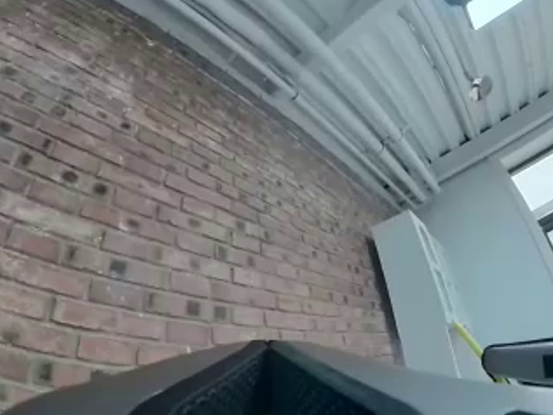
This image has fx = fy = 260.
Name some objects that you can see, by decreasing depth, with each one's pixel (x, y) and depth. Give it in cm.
- ceiling light: [482, 86]; 141.3 cm
- white cabinet: [426, 304]; 118.6 cm

